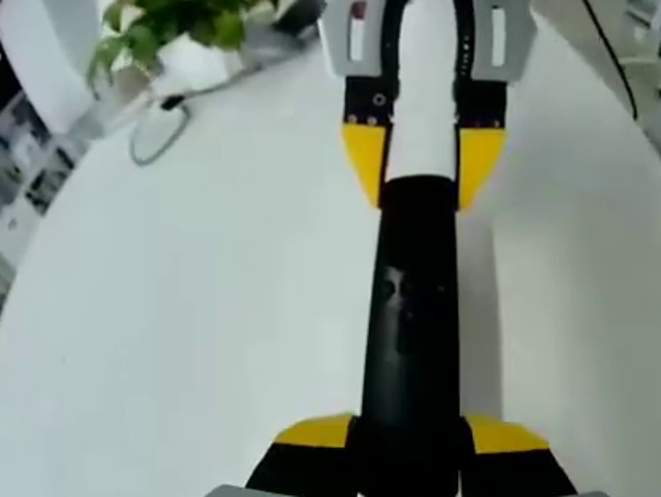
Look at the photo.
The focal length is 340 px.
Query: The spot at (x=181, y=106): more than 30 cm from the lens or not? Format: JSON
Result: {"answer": true}
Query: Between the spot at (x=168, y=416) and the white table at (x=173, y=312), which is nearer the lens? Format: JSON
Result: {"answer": "spot at (x=168, y=416)"}
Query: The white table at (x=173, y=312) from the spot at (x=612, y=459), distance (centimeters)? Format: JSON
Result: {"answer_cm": 30.7}
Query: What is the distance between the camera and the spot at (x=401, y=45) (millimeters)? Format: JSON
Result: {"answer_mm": 402}
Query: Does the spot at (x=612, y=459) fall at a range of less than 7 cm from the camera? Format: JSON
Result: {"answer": false}
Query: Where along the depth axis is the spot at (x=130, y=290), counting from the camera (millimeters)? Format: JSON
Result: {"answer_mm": 300}
